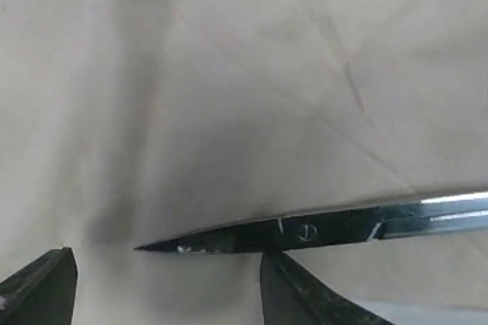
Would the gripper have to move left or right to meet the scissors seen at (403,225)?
right
